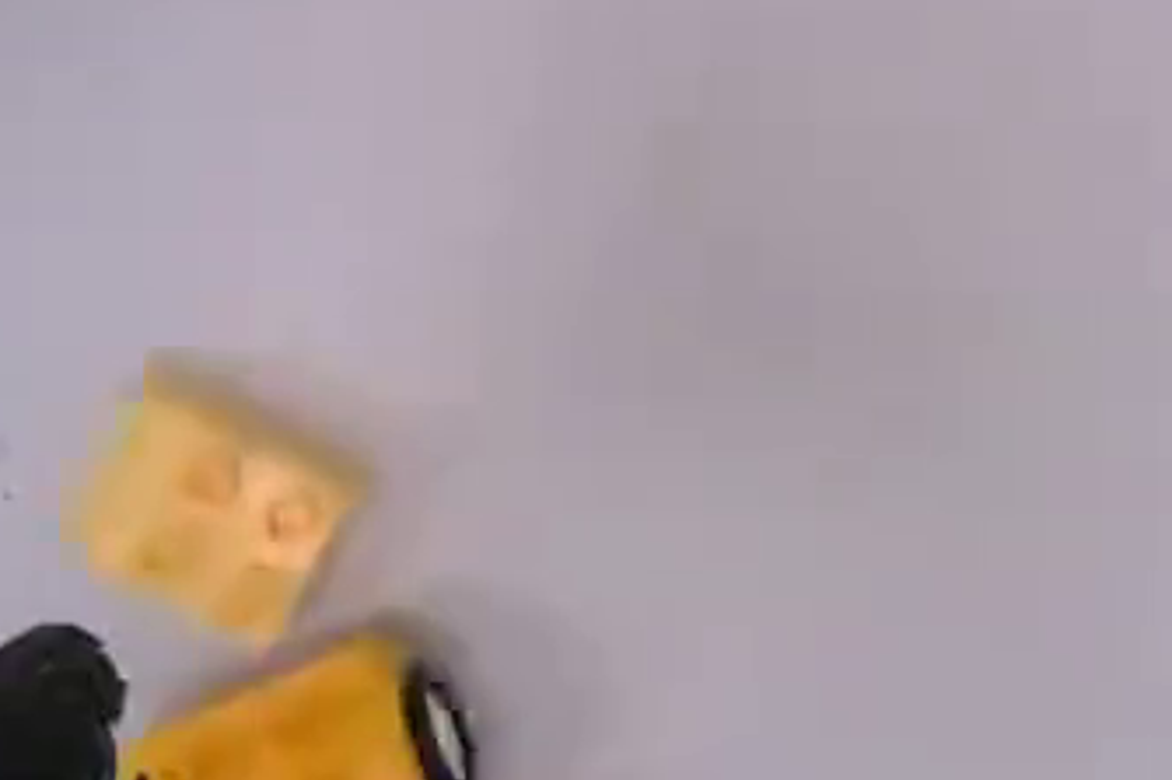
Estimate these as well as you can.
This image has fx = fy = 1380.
Seen from the camera, the small yellow block near x=211, y=508 lies at a depth of 23.2 centimetres.
Measured across, the small yellow block near x=211, y=508 comes to 3.9 centimetres.
